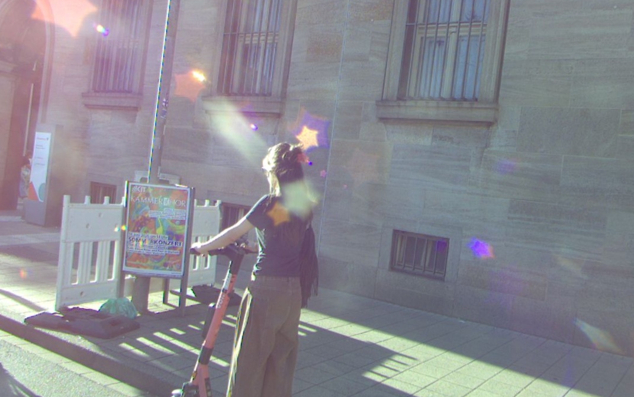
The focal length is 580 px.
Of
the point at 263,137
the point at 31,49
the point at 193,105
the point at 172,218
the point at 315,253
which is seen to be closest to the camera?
the point at 315,253

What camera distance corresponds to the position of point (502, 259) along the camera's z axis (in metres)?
6.82

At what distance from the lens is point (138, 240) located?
19.5 ft

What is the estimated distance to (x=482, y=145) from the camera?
23.1ft

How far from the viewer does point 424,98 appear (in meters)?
7.84

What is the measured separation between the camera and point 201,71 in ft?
33.1

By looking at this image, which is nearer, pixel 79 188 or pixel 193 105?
pixel 193 105

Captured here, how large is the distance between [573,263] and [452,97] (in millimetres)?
2464

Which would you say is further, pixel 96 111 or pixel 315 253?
pixel 96 111

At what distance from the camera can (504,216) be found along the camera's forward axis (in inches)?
269

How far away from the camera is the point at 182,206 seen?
5946 millimetres

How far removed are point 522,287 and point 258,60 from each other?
212 inches

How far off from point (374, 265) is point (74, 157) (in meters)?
7.12

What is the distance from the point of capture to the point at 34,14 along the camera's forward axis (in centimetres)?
1437

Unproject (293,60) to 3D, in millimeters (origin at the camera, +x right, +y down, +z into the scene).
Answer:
(-331, -1997, 8904)

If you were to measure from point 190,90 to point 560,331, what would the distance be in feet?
22.8

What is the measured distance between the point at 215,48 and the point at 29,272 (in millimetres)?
4322

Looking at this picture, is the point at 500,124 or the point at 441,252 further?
the point at 441,252

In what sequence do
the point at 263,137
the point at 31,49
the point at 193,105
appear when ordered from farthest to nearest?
the point at 31,49, the point at 193,105, the point at 263,137

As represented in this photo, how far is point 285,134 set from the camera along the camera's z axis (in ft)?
29.2

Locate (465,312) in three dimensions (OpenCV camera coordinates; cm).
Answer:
(183, 135, 702)

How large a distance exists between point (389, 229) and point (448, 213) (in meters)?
0.87

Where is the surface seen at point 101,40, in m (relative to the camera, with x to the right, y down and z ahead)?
(-4.13, -2.94, 11.74)
